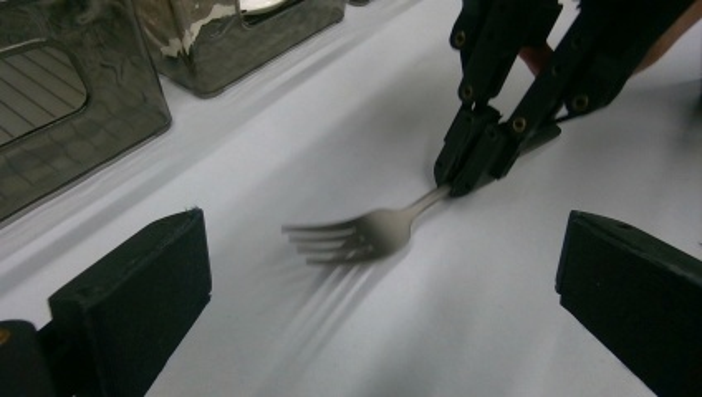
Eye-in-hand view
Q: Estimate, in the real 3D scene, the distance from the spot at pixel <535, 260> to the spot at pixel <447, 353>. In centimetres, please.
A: 6.4
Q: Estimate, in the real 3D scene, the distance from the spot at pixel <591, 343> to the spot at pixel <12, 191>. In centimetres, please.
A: 24.6
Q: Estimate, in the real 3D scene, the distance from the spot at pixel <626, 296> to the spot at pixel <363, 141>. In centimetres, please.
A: 15.6
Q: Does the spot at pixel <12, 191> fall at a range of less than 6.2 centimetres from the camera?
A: Nope.
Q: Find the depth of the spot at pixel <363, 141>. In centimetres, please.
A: 20.6
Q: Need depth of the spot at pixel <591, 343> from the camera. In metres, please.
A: 0.144
